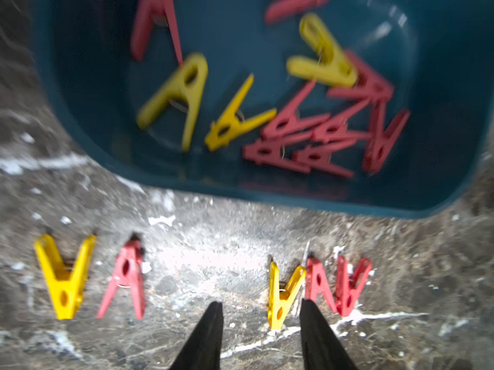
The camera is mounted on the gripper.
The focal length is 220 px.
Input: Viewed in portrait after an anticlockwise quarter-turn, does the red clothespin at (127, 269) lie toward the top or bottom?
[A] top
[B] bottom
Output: B
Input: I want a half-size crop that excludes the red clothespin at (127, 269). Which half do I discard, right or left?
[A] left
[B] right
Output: A
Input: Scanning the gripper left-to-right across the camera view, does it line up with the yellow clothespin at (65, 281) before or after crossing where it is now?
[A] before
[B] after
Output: A
